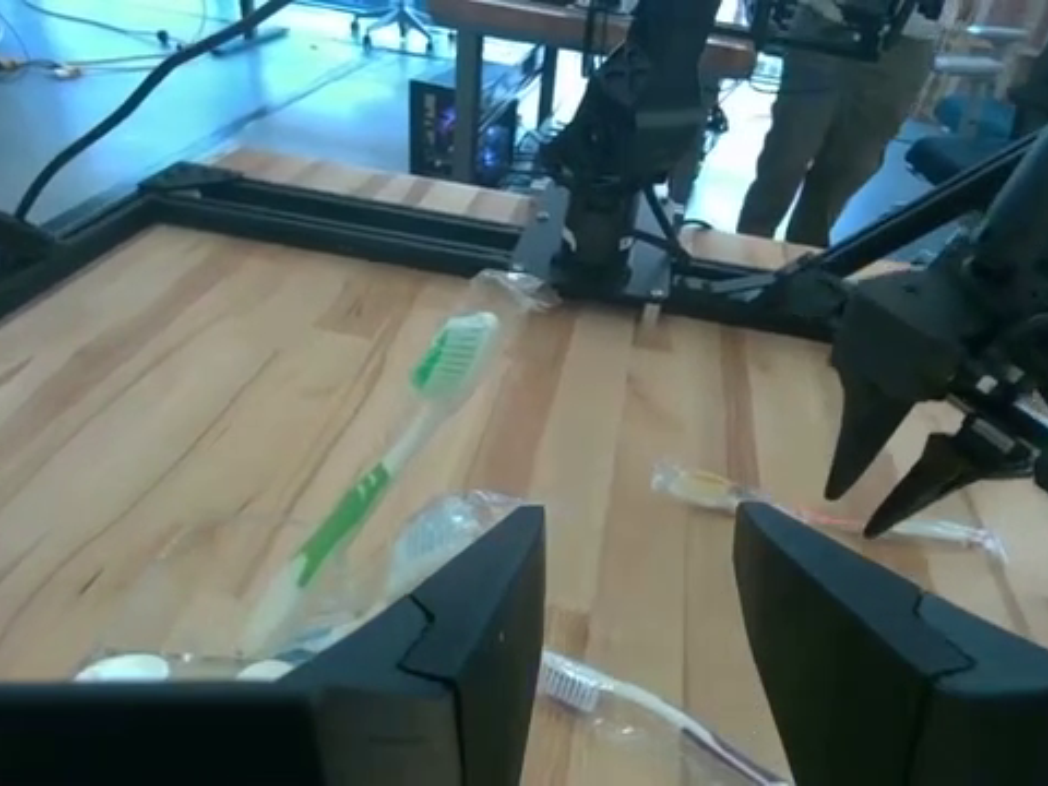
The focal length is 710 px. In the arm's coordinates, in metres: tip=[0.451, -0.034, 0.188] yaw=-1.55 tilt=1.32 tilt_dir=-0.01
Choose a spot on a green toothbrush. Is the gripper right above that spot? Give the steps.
Green toothbrush: pixel (398, 446)
Spot straight below the gripper: below the image
Error right in the image ≈ -0.061 m
Error up in the image ≈ 0.098 m
Image right, in the arm's axes = (cos(yaw), sin(yaw)) = (cos(-1.55), sin(-1.55)) = (0.021, -1.000)
Image up, in the arm's axes = (-sin(yaw), cos(yaw)) = (1.000, 0.021)
Move = error right × image right + error up × image up = -0.061 × (0.021, -1.000) + 0.098 × (1.000, 0.021) = (0.097, 0.063) m
New position = tip + move = (0.451, -0.034) + (0.097, 0.063) = (0.548, 0.029) m
Distance to move = √(0.097² + 0.063²) = 0.116 m
Lined up (within 0.02 m)? 0.116 ≥ 0.02, so no
